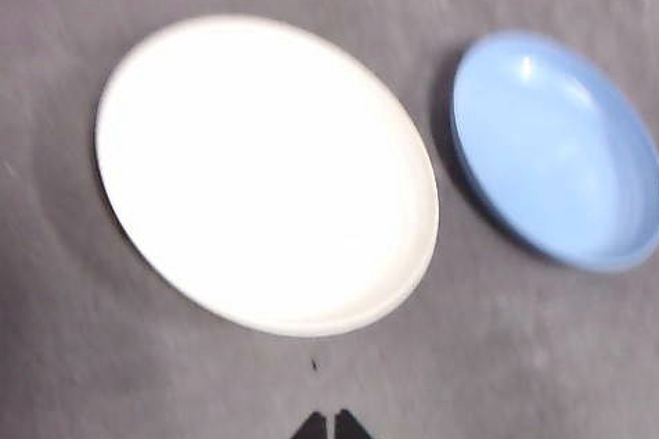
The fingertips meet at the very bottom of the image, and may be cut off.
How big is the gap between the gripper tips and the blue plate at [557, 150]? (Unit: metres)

~0.433 m

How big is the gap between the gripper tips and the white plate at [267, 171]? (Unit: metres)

~0.273 m

